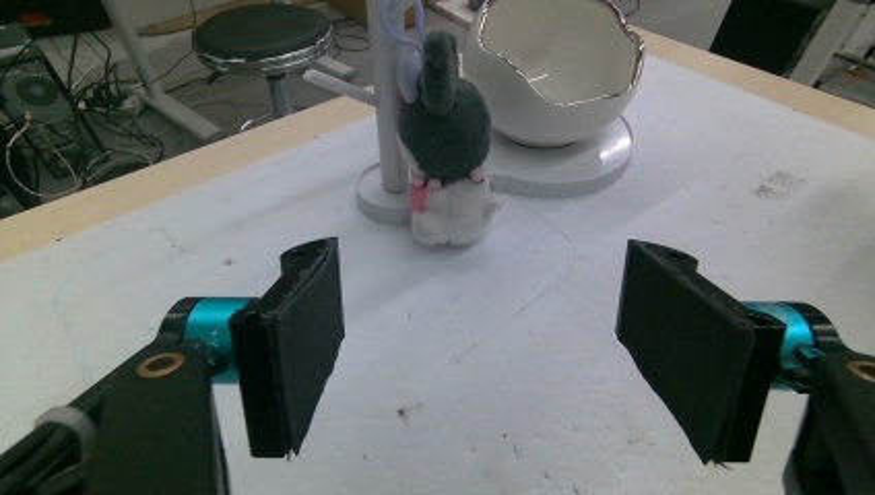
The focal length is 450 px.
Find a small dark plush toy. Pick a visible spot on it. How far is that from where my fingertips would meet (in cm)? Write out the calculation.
Where the fingertips would meet: at (475, 277), depth ≈ 11.4 cm
Small dark plush toy: at (444, 128), depth ≈ 24.8 cm
Ahead = object depth - fingertip depth = 24.8 - 11.4 = 13.4 cm
Right of the fingertips ≈ -0.6 cm
Down from the fingertips ≈ -7.3 cm
Distance = sqrt(ahead^2 + right^2 + down^2) = sqrt(13.4^2 + (-0.6)^2 + (-7.3)^2) = 15.3 cm
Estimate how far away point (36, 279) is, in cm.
27.9
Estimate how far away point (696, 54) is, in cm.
57.0
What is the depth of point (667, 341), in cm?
8.9
